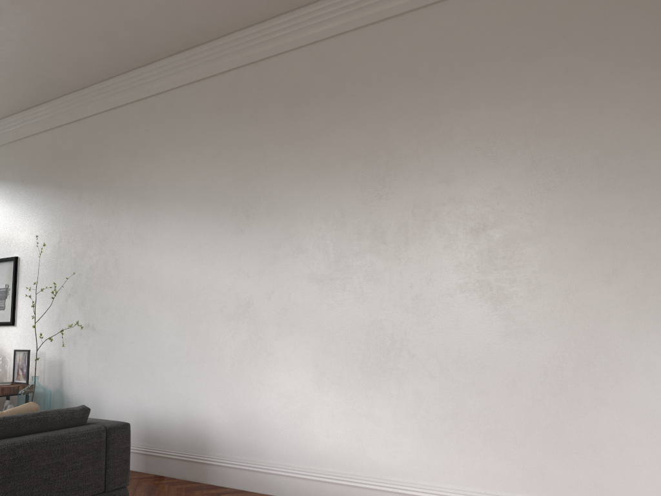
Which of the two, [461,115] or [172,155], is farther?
[172,155]

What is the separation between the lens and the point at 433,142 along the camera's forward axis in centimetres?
410

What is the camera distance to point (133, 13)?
489 cm

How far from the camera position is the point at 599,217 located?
11.4ft

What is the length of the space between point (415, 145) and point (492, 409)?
1.91 meters

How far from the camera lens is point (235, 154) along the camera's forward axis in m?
5.10

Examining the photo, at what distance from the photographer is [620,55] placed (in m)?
3.49

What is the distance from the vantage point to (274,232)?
4.78 meters

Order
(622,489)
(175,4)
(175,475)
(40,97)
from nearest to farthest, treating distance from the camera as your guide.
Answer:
(622,489) < (175,4) < (175,475) < (40,97)

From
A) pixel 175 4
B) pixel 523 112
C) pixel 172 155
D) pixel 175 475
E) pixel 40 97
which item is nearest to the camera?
pixel 523 112

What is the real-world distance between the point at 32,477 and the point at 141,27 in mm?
3773

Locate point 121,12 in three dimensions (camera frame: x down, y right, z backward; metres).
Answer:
(-2.11, -1.78, -4.87)

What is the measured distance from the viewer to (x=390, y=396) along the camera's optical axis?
161 inches

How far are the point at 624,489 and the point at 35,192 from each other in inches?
258

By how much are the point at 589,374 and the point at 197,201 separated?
357 centimetres

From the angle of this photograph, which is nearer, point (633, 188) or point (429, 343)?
point (633, 188)

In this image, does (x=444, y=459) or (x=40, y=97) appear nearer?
(x=444, y=459)

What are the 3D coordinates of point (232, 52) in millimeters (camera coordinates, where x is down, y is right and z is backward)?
(-1891, -896, -5208)

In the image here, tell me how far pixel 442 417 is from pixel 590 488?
97cm

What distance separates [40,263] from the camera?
6542mm

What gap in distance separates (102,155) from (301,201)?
2.70 m

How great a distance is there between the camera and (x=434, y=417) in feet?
12.8

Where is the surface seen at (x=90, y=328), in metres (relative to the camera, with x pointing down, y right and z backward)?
(0.71, -2.50, -5.96)
